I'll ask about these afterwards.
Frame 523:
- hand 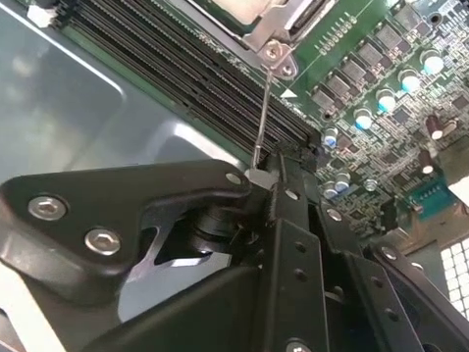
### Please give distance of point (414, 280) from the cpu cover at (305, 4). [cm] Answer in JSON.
{"estimate_cm": 12.1}

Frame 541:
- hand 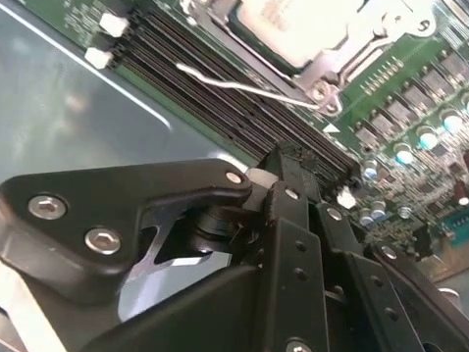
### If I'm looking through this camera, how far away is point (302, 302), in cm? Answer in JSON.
{"estimate_cm": 7.3}

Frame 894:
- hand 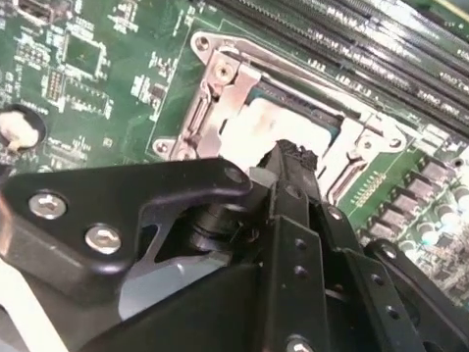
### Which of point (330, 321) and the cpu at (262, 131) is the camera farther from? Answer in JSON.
{"estimate": "cpu at (262, 131)"}

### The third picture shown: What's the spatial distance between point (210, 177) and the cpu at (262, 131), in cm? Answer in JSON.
{"estimate_cm": 7.2}

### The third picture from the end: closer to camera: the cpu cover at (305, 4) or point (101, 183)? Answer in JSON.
{"estimate": "point (101, 183)"}

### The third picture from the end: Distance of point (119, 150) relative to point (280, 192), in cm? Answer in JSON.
{"estimate_cm": 13.0}

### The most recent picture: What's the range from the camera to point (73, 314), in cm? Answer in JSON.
{"estimate_cm": 6.6}

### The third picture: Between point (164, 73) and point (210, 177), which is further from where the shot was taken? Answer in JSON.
{"estimate": "point (164, 73)"}

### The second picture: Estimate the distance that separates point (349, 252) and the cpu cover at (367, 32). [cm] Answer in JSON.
{"estimate_cm": 10.5}

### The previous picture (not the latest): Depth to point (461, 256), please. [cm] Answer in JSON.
{"estimate_cm": 21.5}

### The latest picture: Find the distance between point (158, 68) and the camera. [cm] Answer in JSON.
{"estimate_cm": 17.1}

